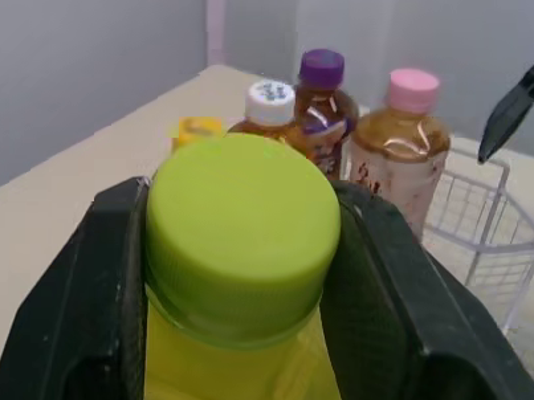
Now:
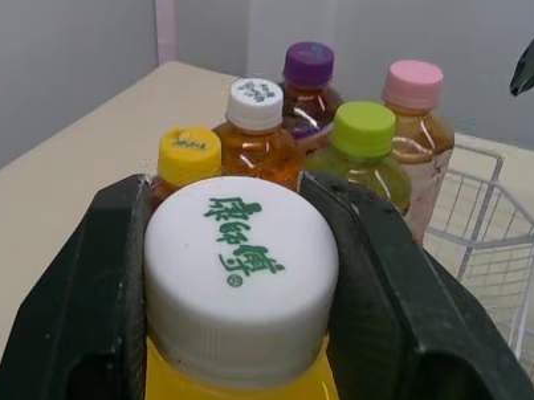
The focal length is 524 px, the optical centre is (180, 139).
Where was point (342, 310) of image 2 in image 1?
on the gripper
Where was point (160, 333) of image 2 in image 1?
on the gripper
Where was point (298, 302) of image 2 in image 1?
moved
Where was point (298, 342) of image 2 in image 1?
on the gripper
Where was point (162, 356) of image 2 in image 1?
on the gripper
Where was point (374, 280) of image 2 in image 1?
on the gripper
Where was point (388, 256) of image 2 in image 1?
on the gripper
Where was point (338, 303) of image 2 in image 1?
on the gripper
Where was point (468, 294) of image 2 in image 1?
on the gripper
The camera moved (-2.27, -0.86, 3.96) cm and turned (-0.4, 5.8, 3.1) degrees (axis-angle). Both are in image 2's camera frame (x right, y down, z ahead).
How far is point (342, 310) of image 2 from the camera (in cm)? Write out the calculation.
In image 1: it moves with the camera, so can't triangulate
Depth ≈ 7.6 cm
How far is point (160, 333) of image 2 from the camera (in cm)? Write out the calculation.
In image 1: it moves with the camera, so can't triangulate
Depth ≈ 7.9 cm
